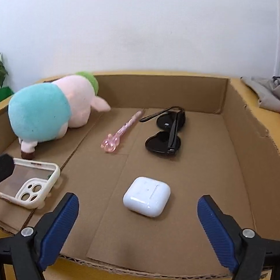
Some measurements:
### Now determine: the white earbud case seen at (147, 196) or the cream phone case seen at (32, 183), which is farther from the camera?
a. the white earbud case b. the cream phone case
b.

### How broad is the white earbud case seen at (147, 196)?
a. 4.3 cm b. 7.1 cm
a.

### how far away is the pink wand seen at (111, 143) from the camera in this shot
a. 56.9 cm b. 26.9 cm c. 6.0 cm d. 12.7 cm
b.

